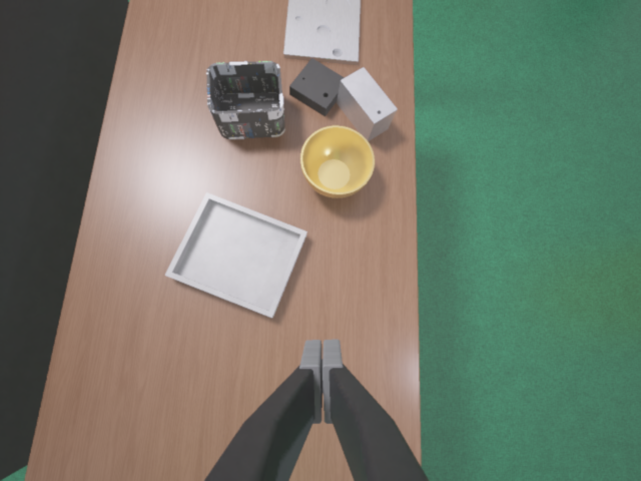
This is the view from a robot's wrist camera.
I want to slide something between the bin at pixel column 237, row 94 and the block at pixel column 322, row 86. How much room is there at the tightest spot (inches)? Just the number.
0.6
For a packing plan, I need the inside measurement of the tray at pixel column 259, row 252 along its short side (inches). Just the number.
5.2
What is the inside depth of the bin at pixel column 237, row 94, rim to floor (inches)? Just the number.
2.8
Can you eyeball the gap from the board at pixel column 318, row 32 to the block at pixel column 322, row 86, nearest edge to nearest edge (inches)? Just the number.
0.6
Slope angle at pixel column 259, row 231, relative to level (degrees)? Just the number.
0
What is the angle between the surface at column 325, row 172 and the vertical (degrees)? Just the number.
90
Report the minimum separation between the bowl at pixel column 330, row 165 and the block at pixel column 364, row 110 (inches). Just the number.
1.2
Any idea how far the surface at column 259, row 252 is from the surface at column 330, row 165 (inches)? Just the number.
7.9
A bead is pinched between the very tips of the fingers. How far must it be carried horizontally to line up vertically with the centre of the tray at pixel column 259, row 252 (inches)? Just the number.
6.3
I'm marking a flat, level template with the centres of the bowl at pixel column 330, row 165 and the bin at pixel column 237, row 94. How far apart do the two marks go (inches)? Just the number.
7.5
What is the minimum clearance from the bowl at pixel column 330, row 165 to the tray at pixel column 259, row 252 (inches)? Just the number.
2.6
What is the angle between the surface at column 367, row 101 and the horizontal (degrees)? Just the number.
0
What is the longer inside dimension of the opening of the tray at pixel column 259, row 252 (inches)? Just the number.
6.5
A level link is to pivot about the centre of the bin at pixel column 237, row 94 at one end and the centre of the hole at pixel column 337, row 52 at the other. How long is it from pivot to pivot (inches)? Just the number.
8.3
